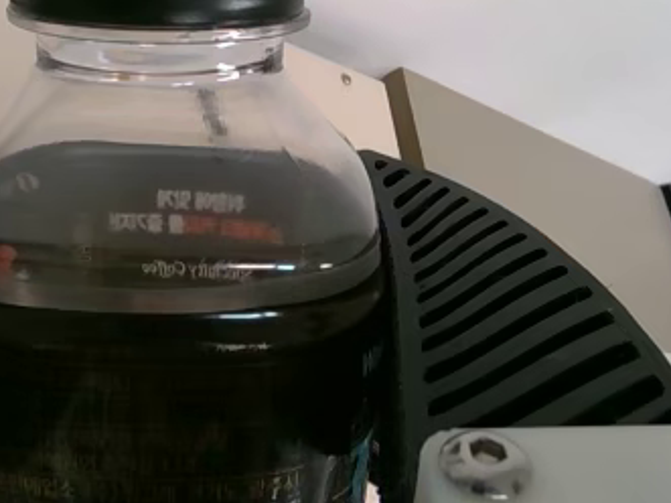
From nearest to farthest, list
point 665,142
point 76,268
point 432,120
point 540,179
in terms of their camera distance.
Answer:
point 76,268 → point 432,120 → point 540,179 → point 665,142

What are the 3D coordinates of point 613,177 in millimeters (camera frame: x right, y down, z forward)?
(491, -136, 1481)

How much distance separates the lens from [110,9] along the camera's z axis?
0.285ft

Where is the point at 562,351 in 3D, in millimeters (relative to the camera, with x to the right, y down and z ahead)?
(24, 10, 90)

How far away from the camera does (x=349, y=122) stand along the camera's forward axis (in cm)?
93.2

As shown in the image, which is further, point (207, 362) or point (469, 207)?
point (469, 207)

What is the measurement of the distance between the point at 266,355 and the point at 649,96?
1.321m

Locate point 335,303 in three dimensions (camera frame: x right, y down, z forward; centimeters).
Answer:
(0.0, 0.6, 9.3)

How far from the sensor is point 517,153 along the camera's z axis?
3.970 feet

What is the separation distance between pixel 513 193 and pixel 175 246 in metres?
1.113

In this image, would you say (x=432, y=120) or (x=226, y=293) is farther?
(x=432, y=120)

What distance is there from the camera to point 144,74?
3.64 inches

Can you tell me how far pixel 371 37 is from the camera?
97.4 cm

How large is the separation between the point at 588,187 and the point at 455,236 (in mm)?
1347

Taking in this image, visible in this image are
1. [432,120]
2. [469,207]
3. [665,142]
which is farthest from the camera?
[665,142]

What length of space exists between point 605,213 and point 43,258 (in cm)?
141.5

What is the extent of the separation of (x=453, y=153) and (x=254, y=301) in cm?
99.9

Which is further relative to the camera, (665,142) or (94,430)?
(665,142)

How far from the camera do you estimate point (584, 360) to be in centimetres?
8.8

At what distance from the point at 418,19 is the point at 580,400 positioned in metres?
0.918

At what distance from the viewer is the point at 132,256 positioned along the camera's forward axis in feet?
0.279

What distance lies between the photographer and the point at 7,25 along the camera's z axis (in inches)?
23.72

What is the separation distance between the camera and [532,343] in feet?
0.297
